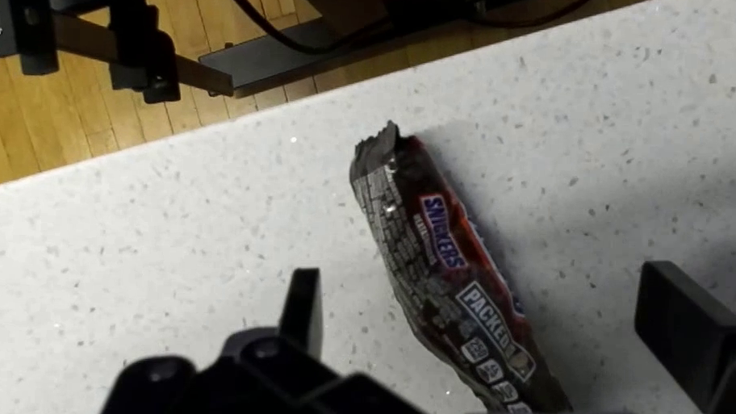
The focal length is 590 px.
- What's the camera depth reading for point (524, 167)? Answer in a sentence.
- In this image, the depth of point (524, 167) is roughly 22 cm.
- Guess how far point (656, 184) is from the lens. Answer in a sentence.
- The z-distance from the camera to point (656, 184) is 21 cm.
- Quick one: point (139, 282) nearer the lens than the wrapper near (455, 282)? Answer yes or no.
- no
- What's the camera's distance to point (437, 106)? Answer in a sentence.
- Relative to the camera, point (437, 106) sits at a depth of 22 cm.
- Compute the norm of the vector from the wrapper near (455, 282) to point (437, 106). Answer in a sentence.
- In the real scene, the wrapper near (455, 282) and point (437, 106) are separated by 7 cm, point to point.
